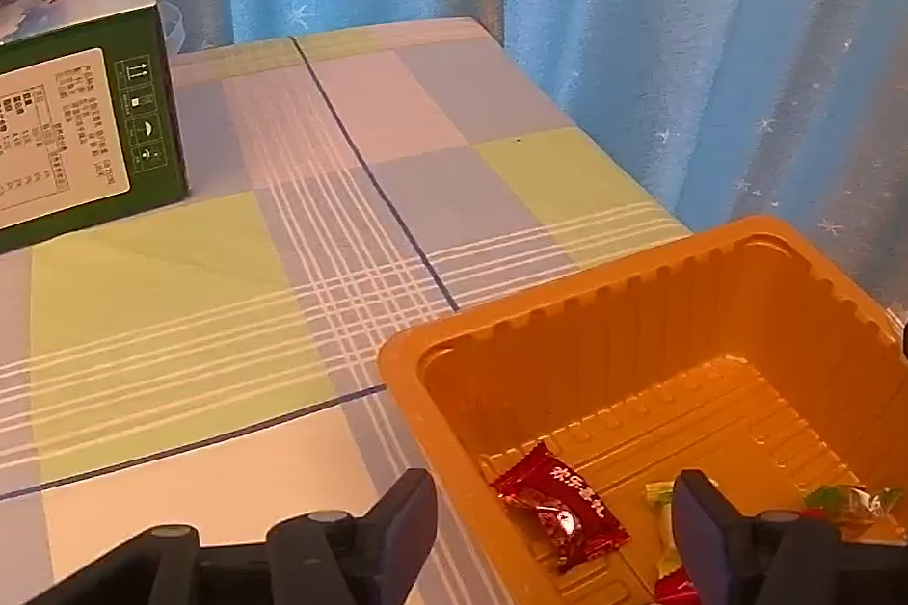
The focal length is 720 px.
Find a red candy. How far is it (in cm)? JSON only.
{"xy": [574, 515], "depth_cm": 27.7}
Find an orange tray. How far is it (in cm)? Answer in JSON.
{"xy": [729, 355], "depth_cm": 36.9}
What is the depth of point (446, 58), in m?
0.575
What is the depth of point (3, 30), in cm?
28.5
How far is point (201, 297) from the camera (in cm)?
34.6
